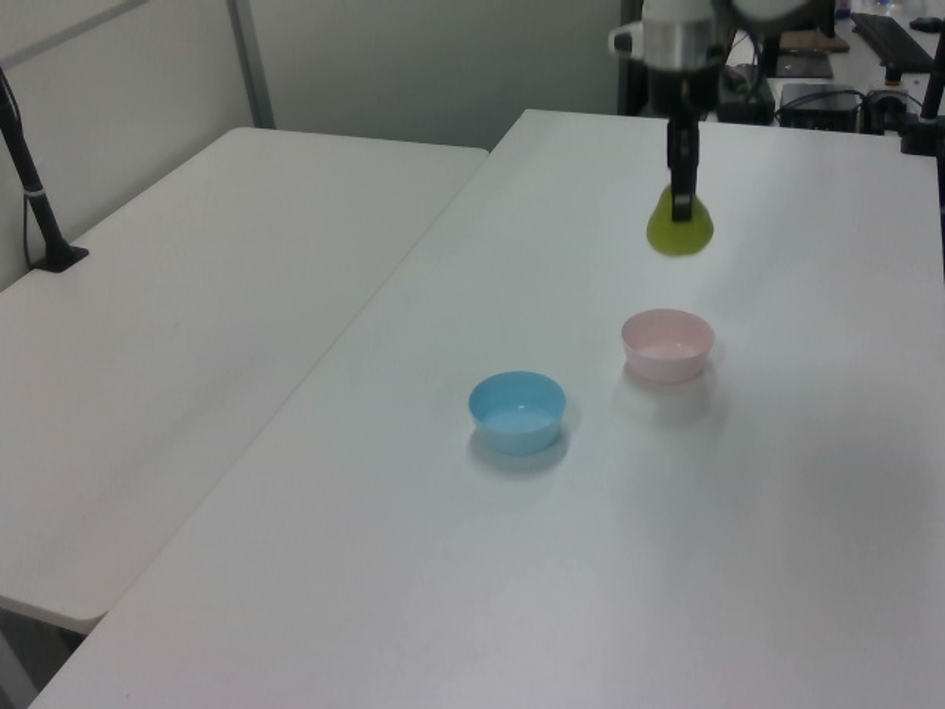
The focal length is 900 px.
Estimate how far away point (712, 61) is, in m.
0.93
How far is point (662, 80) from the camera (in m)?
0.95
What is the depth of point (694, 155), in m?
0.96
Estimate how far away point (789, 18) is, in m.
0.80
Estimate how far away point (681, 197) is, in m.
1.01
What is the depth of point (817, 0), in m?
0.79
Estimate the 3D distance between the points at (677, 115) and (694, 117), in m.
0.02
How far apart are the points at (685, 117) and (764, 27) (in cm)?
16.2
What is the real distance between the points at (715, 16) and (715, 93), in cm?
8.3
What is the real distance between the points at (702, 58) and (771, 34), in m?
0.11
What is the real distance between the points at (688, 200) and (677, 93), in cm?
12.7
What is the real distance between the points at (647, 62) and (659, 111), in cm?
5.3
